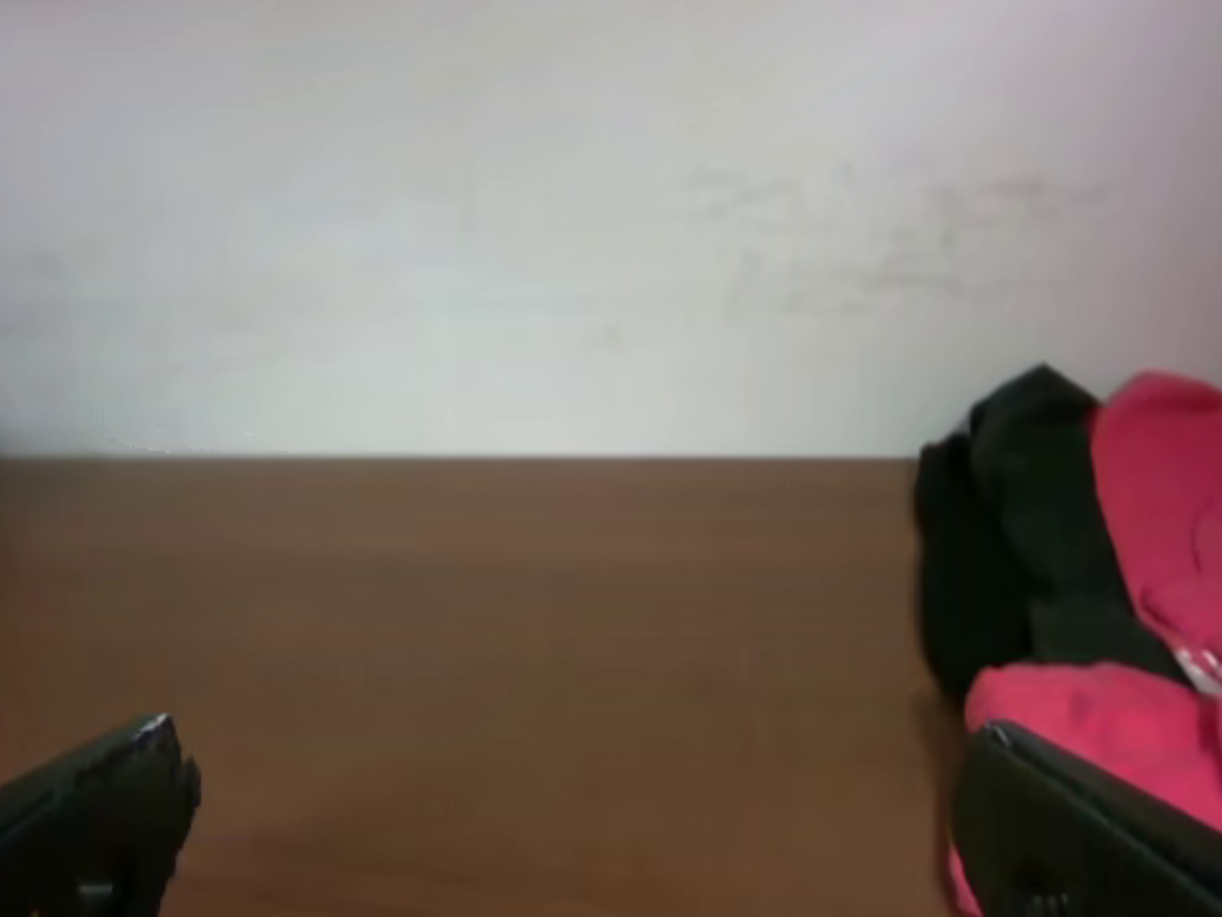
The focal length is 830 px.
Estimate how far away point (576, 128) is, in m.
0.550
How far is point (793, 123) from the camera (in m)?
0.528
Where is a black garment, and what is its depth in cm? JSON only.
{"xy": [1022, 587], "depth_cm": 42.3}
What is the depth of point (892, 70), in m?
0.507
